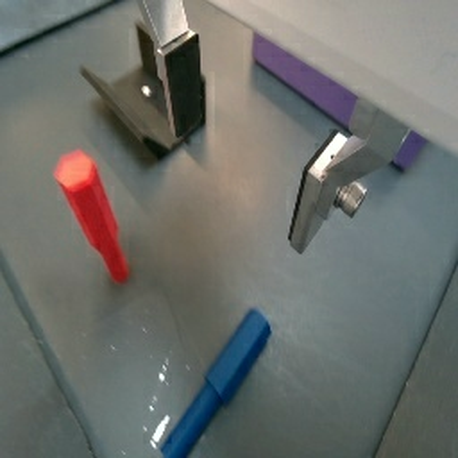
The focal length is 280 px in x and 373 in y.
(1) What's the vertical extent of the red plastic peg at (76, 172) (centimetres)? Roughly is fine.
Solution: Around 10 centimetres
